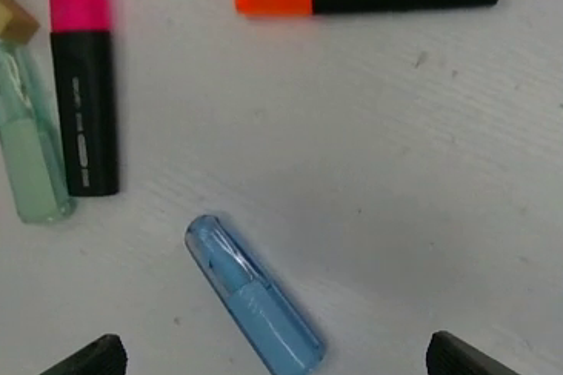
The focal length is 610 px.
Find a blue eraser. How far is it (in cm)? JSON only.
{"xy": [256, 298], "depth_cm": 26.6}
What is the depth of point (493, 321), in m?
0.26
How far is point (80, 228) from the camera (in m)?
0.29
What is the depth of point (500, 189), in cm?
25.1
